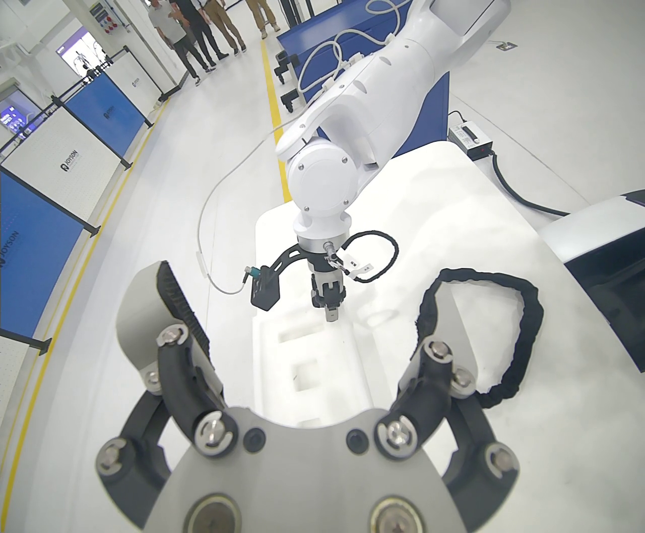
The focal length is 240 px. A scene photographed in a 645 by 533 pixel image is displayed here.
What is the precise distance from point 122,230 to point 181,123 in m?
2.103

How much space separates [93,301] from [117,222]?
3.422 ft

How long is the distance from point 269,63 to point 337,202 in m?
4.292

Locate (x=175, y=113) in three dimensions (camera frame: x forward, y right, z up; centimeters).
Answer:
(400.2, -229.3, 270.6)

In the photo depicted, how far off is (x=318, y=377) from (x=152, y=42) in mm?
6327

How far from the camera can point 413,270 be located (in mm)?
490

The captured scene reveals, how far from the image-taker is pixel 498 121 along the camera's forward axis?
1.401 metres

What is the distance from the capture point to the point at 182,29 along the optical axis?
353.2 centimetres

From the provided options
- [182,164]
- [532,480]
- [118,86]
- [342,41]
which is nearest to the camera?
[532,480]

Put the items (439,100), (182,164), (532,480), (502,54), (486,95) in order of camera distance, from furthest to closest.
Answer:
(182,164) > (502,54) > (486,95) > (439,100) > (532,480)

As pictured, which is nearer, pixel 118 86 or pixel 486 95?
pixel 486 95

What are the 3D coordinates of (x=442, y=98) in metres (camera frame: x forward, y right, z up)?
(1.038, 0.604, 0.775)

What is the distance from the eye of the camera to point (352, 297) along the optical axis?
514 mm

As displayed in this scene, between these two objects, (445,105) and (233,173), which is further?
(233,173)

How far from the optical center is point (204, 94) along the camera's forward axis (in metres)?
3.902

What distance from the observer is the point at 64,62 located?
3355mm

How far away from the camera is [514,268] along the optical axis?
1.363 feet

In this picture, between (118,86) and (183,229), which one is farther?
(118,86)

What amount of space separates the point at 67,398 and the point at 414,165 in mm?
2449

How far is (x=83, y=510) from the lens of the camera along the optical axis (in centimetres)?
106.3

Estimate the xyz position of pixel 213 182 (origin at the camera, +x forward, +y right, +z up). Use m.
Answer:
(2.231, -0.885, 0.822)

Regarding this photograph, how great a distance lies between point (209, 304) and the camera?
1483mm

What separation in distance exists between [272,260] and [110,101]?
4.756 m
